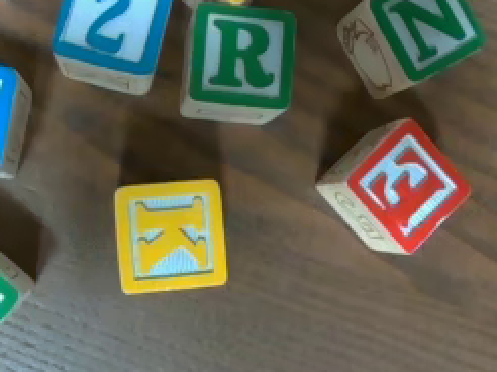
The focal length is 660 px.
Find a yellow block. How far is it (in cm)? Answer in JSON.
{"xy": [168, 213], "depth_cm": 18.5}
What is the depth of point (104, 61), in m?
0.186
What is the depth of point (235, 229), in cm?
21.8
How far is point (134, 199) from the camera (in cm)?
18.4
